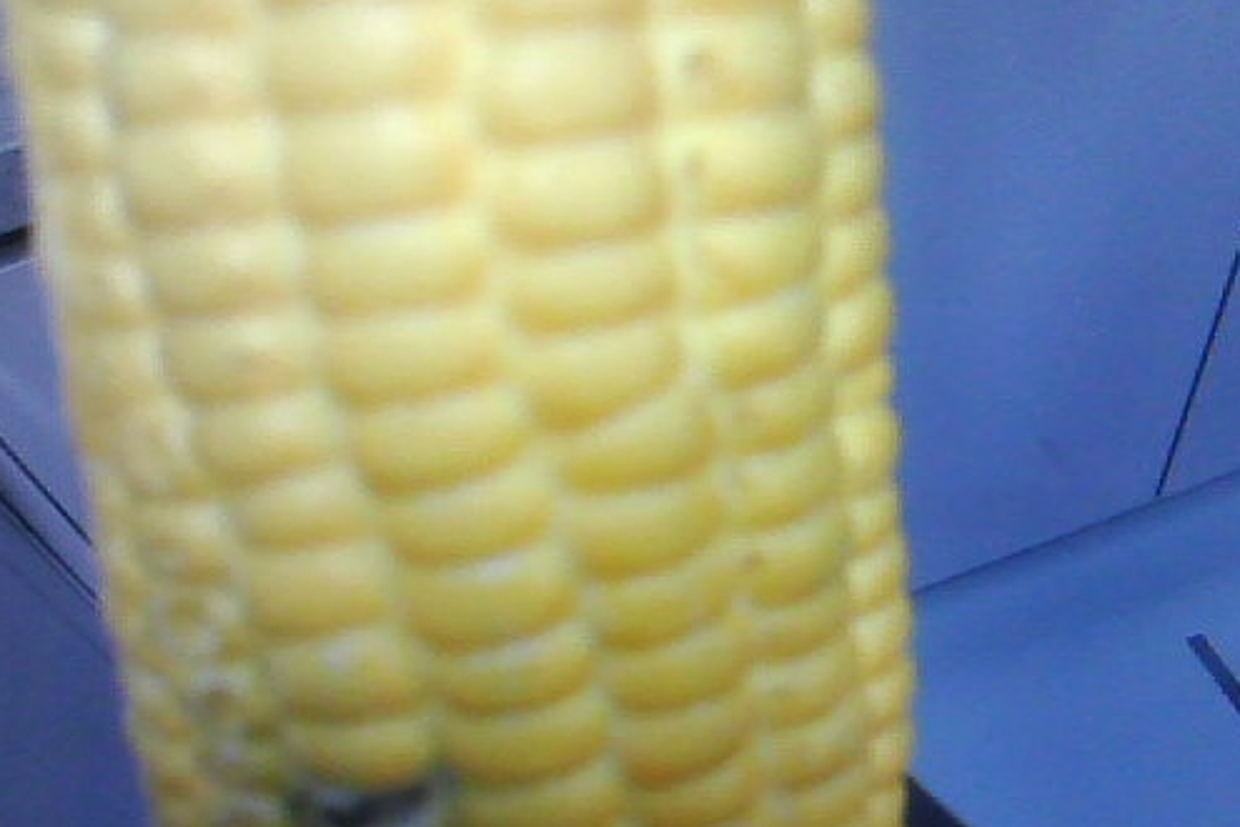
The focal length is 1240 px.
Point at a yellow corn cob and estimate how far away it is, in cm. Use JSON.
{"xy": [467, 274], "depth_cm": 6.2}
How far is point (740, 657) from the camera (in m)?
0.072
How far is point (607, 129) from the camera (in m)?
0.062
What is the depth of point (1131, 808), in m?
1.127
